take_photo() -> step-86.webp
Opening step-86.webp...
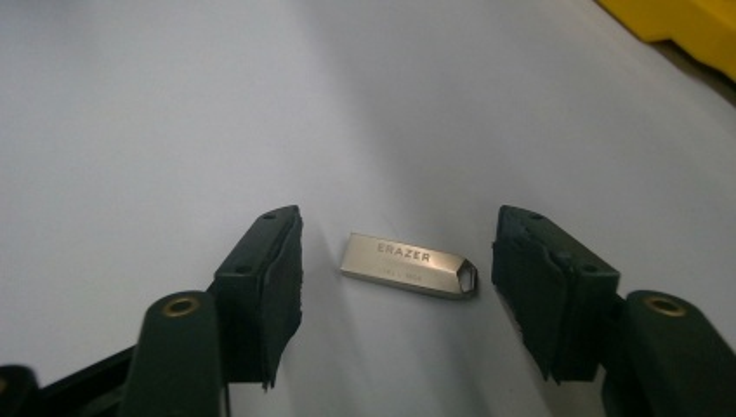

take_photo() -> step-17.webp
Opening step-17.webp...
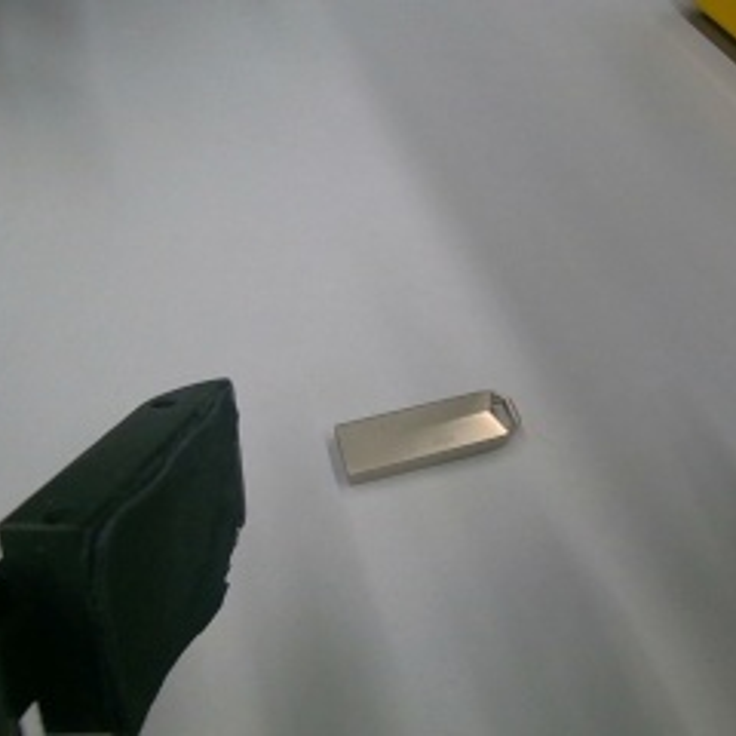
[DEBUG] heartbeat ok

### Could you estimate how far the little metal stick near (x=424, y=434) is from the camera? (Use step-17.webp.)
14.2cm

